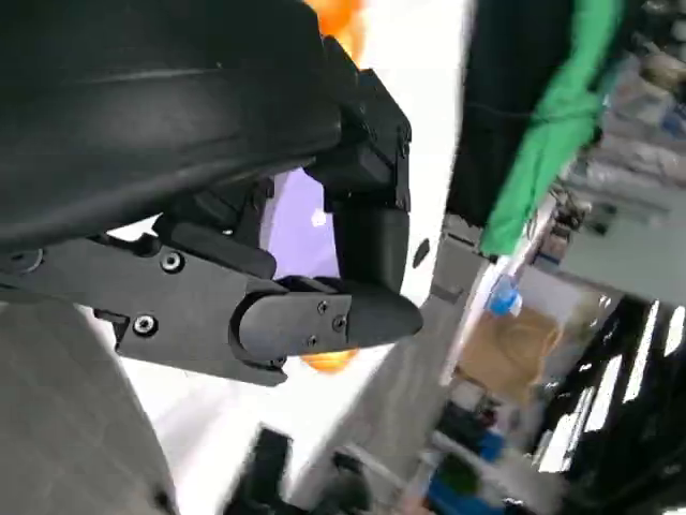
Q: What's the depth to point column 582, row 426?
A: 4.60 meters
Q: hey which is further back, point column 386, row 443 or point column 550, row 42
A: Point column 386, row 443
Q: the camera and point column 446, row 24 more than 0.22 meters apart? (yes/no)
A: Yes
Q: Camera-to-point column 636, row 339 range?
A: 4.55 meters
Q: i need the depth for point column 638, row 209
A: 1.24 meters
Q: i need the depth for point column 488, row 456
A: 4.82 meters
